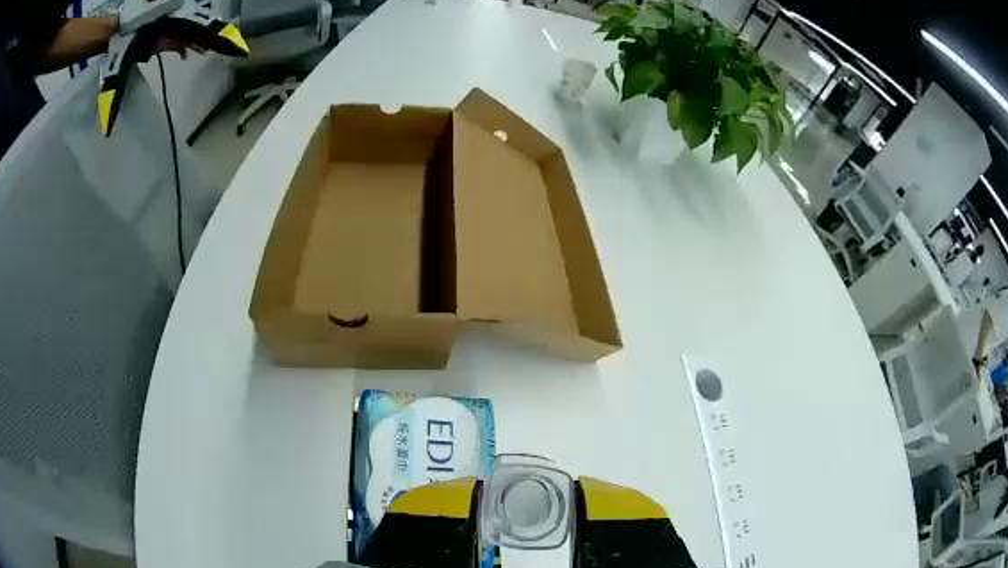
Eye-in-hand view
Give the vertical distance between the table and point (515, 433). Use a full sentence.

Point (515, 433) is 0.0 cm above the table.

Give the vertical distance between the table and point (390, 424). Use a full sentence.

Point (390, 424) is 6.4 cm above the table.

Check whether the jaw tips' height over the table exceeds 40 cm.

no

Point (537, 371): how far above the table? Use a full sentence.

Measured up from the table, point (537, 371) is at 0.0 cm.

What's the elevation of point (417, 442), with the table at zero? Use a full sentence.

Point (417, 442) is 6.4 cm above the table.

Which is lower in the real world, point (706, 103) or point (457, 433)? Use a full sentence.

The one that's lower is point (457, 433).

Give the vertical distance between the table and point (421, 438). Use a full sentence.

Point (421, 438) is 6.4 cm above the table.

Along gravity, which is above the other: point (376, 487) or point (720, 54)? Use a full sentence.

The one that's higher is point (720, 54).

